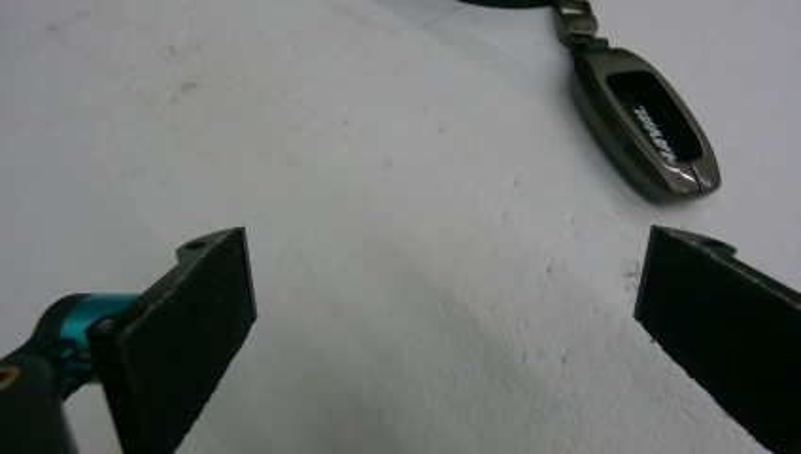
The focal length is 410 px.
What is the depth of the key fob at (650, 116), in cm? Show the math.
Physical span ≈ 3.9 cm
Endpoints: (605, 147), (679, 97)
Span in pixels = √((679 - 605)² + (147 - 97)²) = 89 px
Distance = focal length × physical span / span in pixels = 410 × 3.9 / 89 = 18.0 cm
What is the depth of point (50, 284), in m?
0.147
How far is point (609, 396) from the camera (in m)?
0.132
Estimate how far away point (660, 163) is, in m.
0.163
